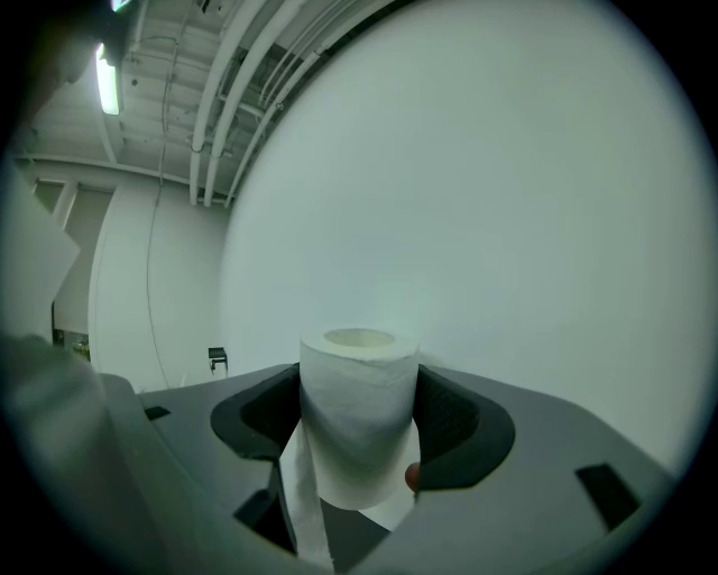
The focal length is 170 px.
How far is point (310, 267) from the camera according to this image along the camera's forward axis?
0.225m

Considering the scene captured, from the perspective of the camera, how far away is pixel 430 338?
109 millimetres

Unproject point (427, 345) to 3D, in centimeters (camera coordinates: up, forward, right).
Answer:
(-4.3, 10.9, 4.8)

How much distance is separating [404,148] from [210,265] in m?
2.247

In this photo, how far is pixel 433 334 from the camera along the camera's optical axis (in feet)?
0.353

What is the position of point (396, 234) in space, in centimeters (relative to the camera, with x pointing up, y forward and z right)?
(4.2, 13.8, 3.2)

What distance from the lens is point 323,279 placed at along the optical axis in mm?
200

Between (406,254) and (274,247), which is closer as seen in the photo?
(406,254)

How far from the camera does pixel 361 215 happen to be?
0.558 feet

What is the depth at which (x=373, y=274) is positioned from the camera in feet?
0.493

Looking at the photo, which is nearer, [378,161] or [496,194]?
[496,194]

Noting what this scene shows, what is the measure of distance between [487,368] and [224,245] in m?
2.051

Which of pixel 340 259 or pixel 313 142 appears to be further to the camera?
pixel 313 142

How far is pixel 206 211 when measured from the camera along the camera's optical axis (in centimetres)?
156.0

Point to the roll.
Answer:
[359,409]

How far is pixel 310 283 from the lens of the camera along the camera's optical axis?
0.220 m

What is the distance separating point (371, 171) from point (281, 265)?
8.94 inches

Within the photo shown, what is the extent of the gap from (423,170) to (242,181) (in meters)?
1.958
